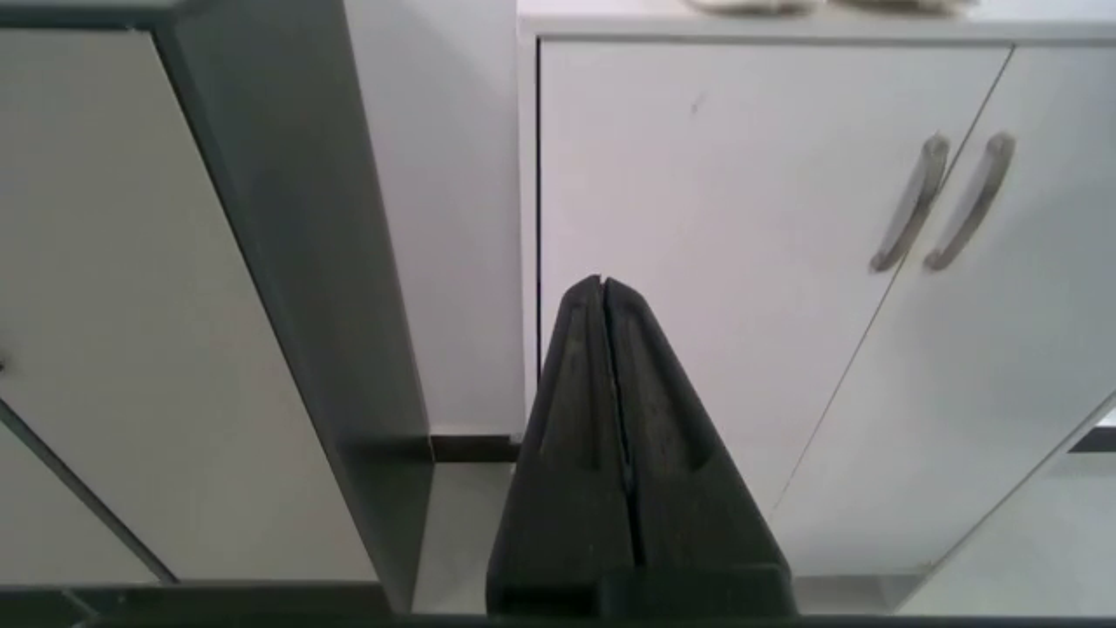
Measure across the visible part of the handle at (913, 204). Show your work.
True size ≈ 9.7 cm
Endpoints: (883, 271), (944, 138)
Apparent size = √((944 − 883)² + (271 − 138)²) = 146 px
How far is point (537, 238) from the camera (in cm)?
38.0
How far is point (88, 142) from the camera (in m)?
0.325
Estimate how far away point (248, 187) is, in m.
0.369
